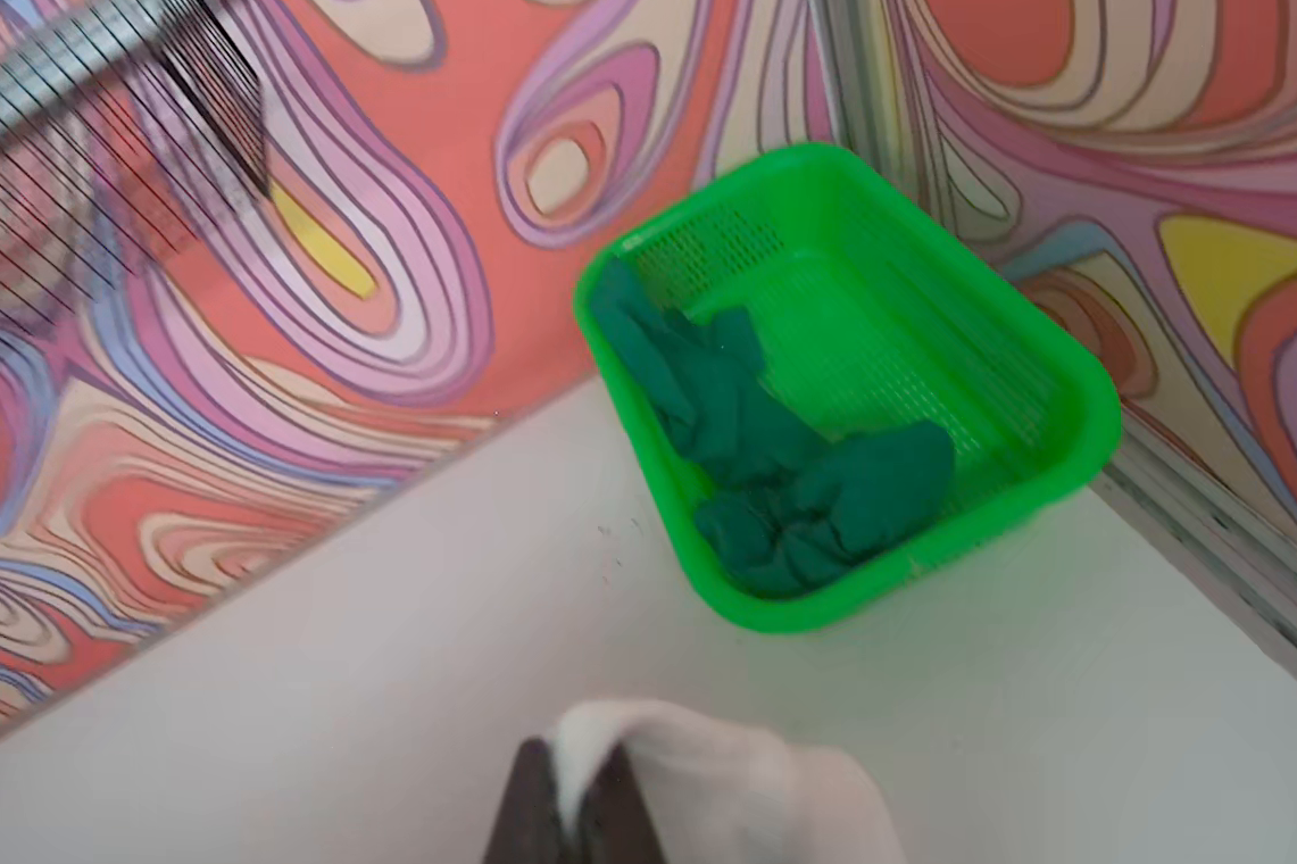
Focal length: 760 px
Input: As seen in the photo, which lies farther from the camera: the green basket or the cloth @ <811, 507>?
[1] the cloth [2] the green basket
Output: 2
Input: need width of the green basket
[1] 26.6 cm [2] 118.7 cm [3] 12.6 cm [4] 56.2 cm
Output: 1
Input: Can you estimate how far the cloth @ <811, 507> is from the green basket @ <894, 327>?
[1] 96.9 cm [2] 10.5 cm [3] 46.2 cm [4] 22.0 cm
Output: 4
